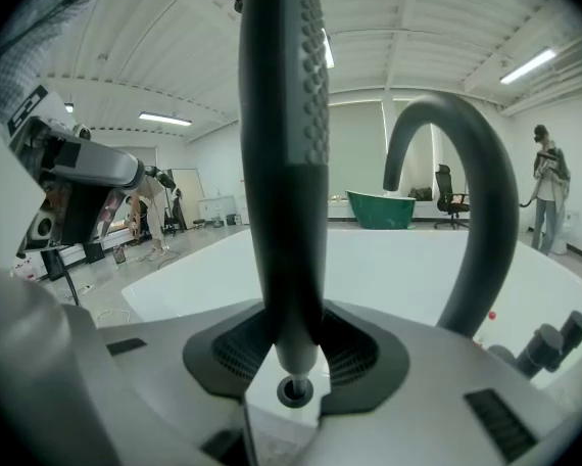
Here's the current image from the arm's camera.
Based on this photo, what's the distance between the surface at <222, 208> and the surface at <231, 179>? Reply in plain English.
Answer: That's roughly 0.93 metres.
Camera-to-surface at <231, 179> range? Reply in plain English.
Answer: Depth: 4.23 metres.
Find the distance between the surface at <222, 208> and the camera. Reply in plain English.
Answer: Roughly 4.10 metres from the viewpoint.
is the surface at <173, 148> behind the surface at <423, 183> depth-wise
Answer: Yep
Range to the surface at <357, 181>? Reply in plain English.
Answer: Roughly 3.27 metres.
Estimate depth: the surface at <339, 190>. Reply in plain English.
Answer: 3.49 metres.
